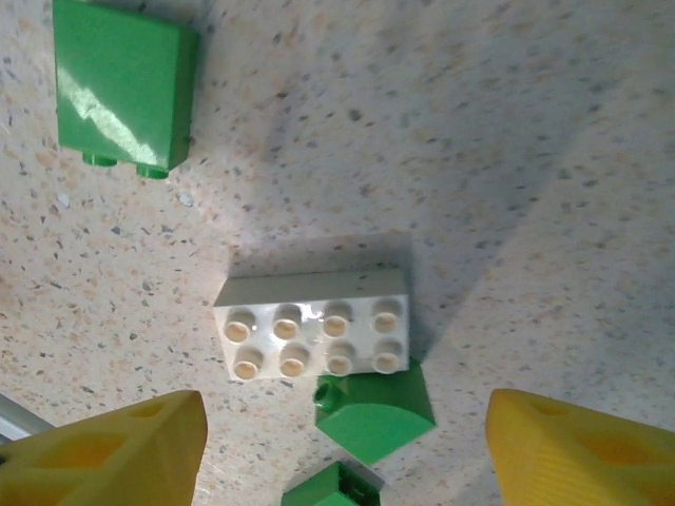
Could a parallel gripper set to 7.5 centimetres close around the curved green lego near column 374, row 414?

Yes

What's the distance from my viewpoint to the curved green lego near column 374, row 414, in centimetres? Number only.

13.9

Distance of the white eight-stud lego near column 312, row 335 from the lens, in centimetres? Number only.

13.9

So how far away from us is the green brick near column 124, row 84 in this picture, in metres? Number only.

0.109

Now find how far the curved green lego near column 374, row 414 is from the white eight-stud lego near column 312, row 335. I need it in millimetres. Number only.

34

